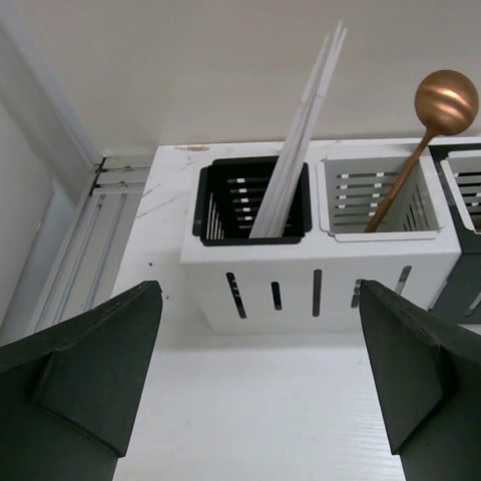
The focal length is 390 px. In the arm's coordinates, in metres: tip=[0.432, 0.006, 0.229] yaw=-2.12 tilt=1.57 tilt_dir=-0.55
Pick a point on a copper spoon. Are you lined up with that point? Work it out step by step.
Copper spoon: pixel (446, 100)
Where the gripper would land if it went straight down: (284, 431)
Offset right in the image ~ 0.131 m
Offset up in the image ~ 0.180 m
Image right, in the arm's axes = (cos(yaw), sin(yaw)) = (cos(-2.12), sin(-2.12)) = (-0.522, -0.853)
Image up, in the arm's axes = (-sin(yaw), cos(yaw)) = (0.853, -0.522)
Move = offset right * image right + offset up * image up = 0.131 * (-0.522, -0.853) + 0.180 * (0.853, -0.522) = (0.085, -0.206) m
New position = tip + move = (0.432, 0.006) + (0.085, -0.206) = (0.517, -0.200) m
Distance to move = sqrt(0.085**2 + (-0.206)**2) = 0.223 m
Lined up (within 0.02 m)? 0.223 >= 0.02, so no
